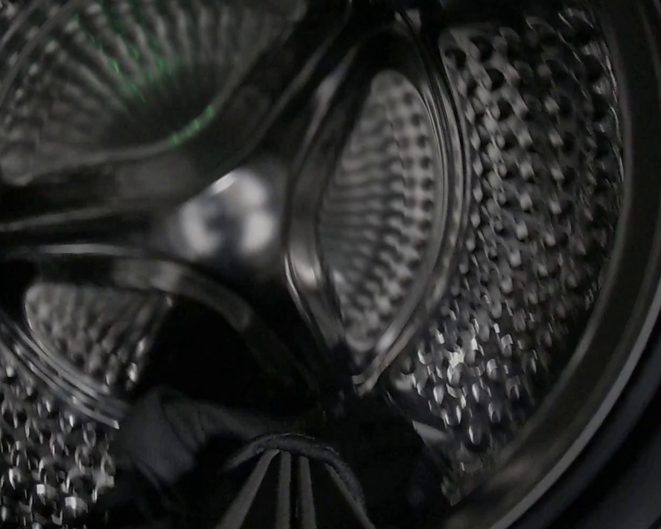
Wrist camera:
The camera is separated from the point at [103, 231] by 17 cm.
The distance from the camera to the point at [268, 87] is 18 cm.
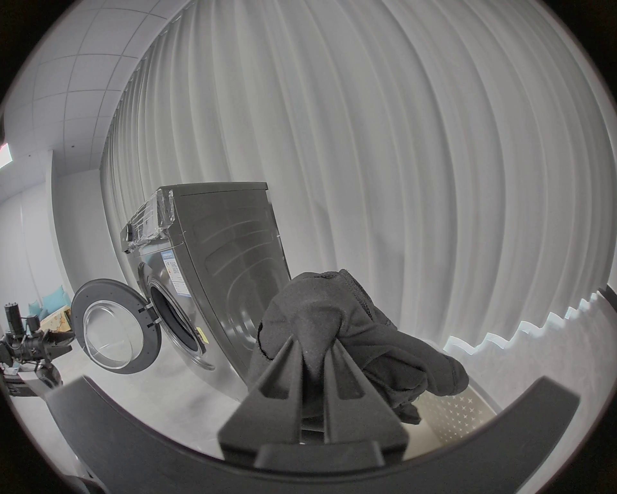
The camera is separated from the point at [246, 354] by 41 cm.
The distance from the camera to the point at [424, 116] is 36 cm.
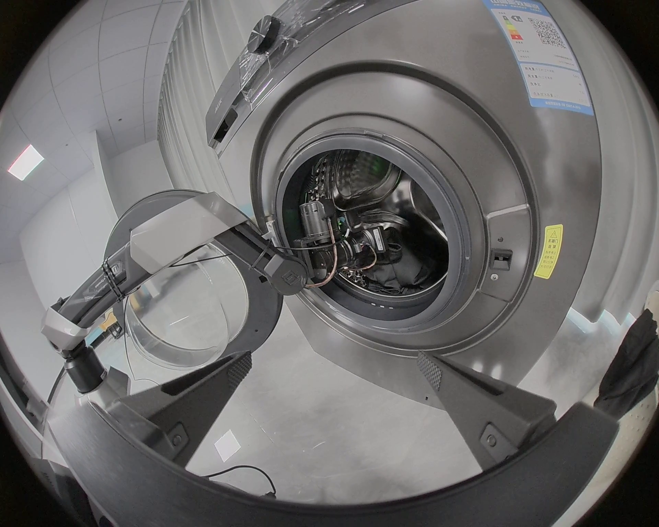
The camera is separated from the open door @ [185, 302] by 32 cm.
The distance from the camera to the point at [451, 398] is 6 cm.
